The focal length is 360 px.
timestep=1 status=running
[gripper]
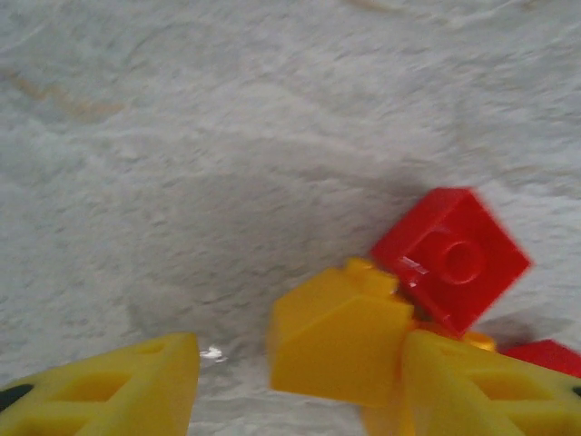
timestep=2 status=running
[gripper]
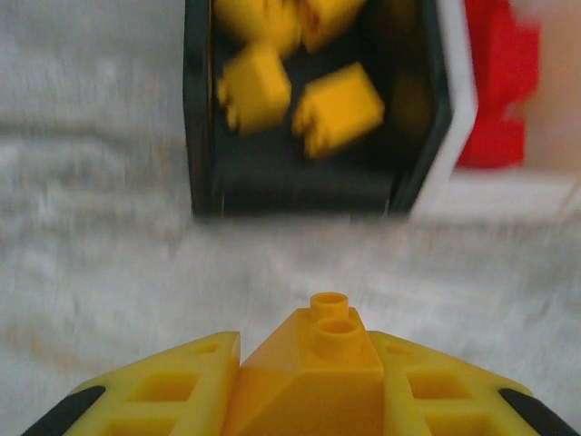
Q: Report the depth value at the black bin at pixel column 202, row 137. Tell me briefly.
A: The depth is 14.5 centimeters.
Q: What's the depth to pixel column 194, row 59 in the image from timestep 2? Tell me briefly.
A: The depth is 14.2 centimeters.
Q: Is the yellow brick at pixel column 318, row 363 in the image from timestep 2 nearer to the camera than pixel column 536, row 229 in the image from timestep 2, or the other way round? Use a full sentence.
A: The yellow brick at pixel column 318, row 363 in the image from timestep 2 is nearer the lens.
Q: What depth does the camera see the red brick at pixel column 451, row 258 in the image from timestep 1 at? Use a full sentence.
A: The camera is 10.4 centimeters from the red brick at pixel column 451, row 258 in the image from timestep 1.
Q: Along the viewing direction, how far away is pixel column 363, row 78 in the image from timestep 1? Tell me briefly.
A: It's roughly 11.6 centimeters from the lens.
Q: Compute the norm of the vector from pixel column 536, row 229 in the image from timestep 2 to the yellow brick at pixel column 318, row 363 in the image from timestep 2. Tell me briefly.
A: It's about 25.8 centimeters.
